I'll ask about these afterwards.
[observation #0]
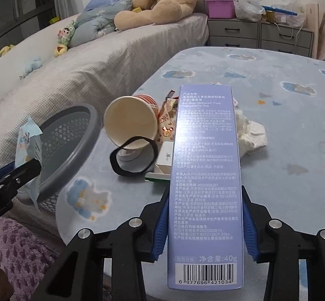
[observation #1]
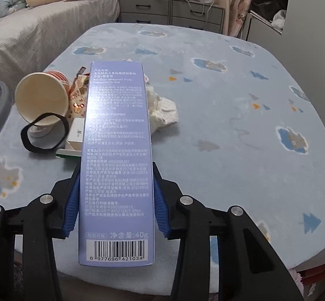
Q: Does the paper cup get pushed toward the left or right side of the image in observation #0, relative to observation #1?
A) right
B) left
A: A
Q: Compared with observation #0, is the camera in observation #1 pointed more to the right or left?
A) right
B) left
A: A
